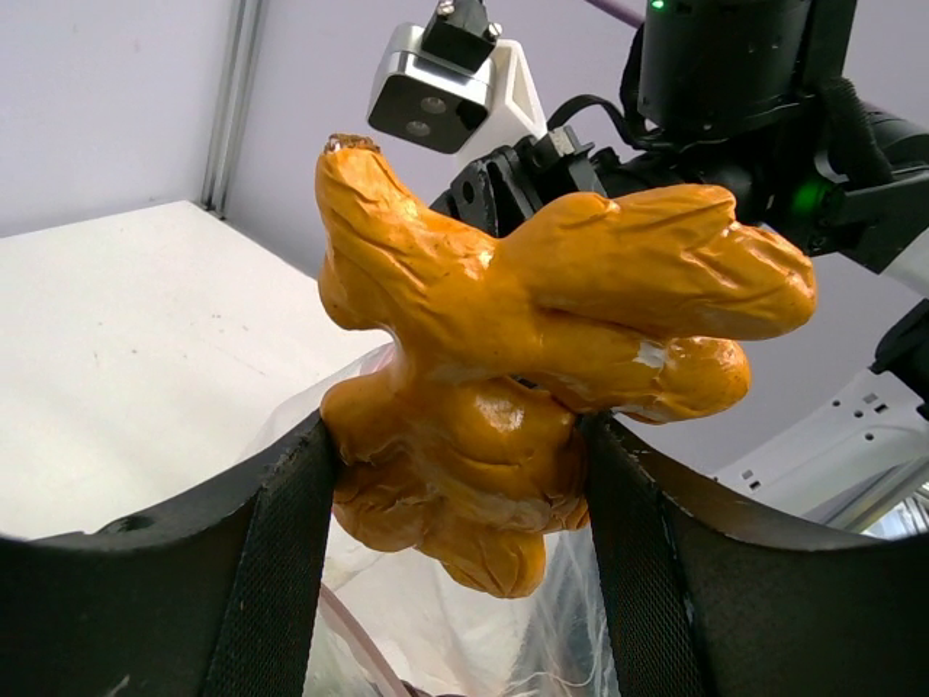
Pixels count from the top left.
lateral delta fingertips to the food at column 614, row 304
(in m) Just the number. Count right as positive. 0.030
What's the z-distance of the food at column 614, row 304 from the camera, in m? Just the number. 0.110
